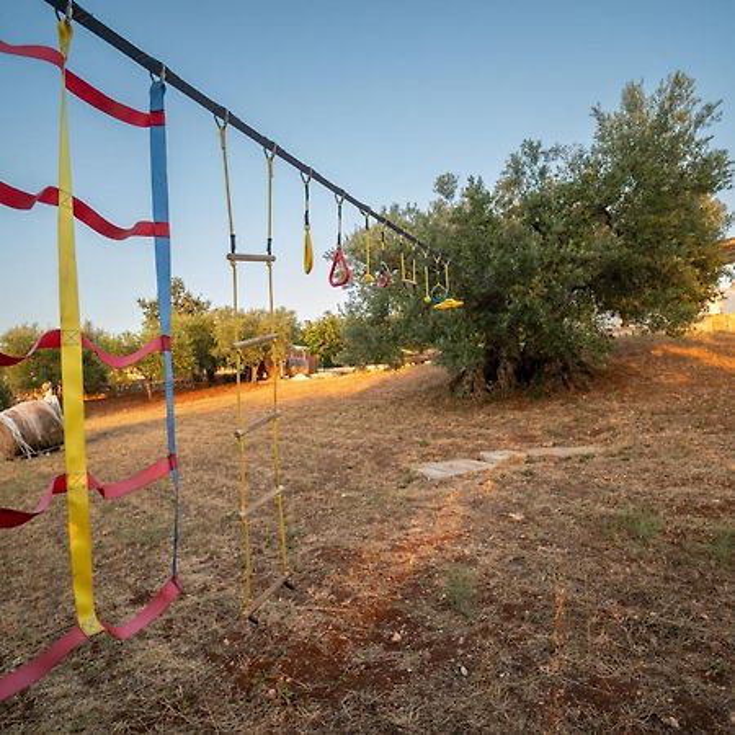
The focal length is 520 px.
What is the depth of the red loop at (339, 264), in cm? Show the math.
Edges: (339, 245), (339, 287)
True size ≈ 39.2 cm
Apparent size = 287 - 245 = 42 px
Depth = focal length × true size / apparent size = 520 × 39.2 / 42 = 485.3 cm
